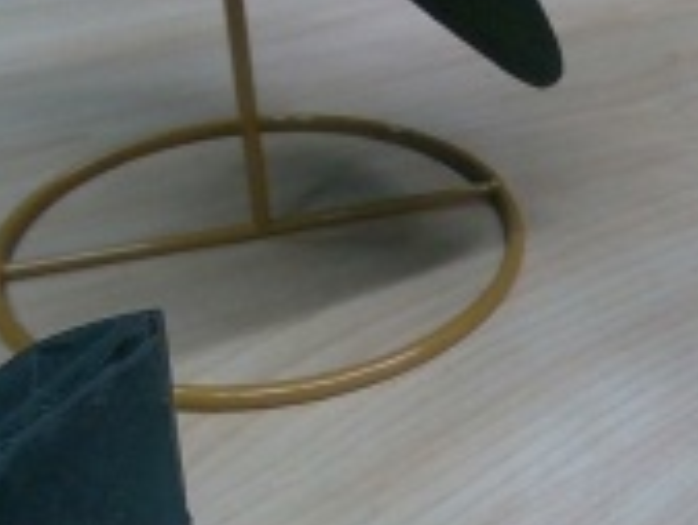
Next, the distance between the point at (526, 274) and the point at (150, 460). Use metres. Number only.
0.187
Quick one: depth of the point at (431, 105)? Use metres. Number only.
0.366
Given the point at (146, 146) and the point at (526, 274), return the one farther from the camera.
point at (146, 146)
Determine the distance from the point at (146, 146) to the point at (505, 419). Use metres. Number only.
0.184
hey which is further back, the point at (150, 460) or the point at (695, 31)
point at (695, 31)
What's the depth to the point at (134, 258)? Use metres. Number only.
0.280
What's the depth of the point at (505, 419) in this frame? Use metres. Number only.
0.210
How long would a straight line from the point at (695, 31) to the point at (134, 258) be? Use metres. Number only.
0.300
